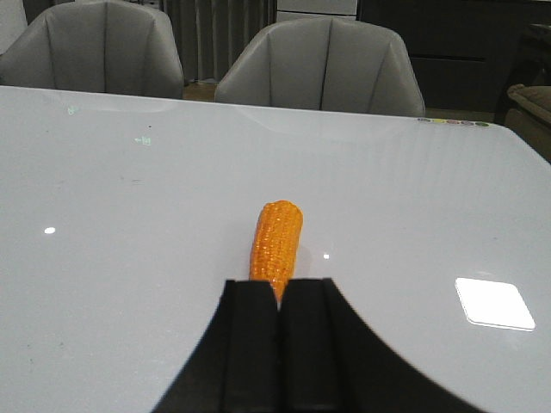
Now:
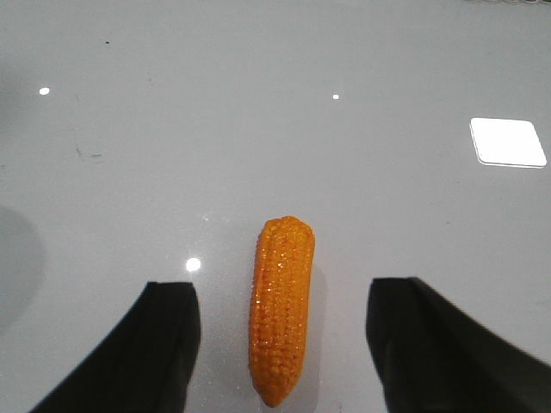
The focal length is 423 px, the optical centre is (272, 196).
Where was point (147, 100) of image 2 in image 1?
[177, 155]
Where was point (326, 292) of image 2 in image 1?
[310, 258]
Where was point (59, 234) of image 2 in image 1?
[103, 217]
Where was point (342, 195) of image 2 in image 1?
[324, 210]
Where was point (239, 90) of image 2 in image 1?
[248, 154]
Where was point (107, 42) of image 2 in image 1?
[149, 126]
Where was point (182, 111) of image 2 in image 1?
[203, 162]
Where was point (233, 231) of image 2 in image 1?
[239, 224]
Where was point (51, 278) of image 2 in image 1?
[94, 239]
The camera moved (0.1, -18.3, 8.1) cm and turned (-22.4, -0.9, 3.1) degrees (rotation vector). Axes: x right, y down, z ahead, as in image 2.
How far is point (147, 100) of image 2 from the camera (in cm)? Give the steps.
Match in image 1: (177, 155)
Lens distortion: small
With the camera's turn undone = (177, 155) rotated by (22.4, 0.9, -3.1) degrees = (166, -22)
Parallax in y = -22 - 100 = -122 px
Pixels from centre = -22 - 196 = -218 px
Depth = (focal length * move down - pixels from centre * move ahead) / parallax = (423 * (-18.3) - (-218) * 8.1) / (-122) = (-7740.9 - (-1765.8)) / (-122) = -5975.1 / (-122) = 49.0 cm
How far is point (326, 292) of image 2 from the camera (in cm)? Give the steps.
Match in image 1: (310, 258)
Lens distortion: small
With the camera's turn undone = (310, 258) rotated by (22.4, 0.9, -3.1) degrees = (316, 88)
Parallax in y = 88 - 292 = -204 px
Pixels from centre = 88 - 196 = -108 px
Depth = (focal length * move down - pixels from centre * move ahead) / parallax = (423 * (-18.3) - (-108) * 8.1) / (-204) = (-7740.9 - (-874.8)) / (-204) = -6866.1 / (-204) = 33.7 cm
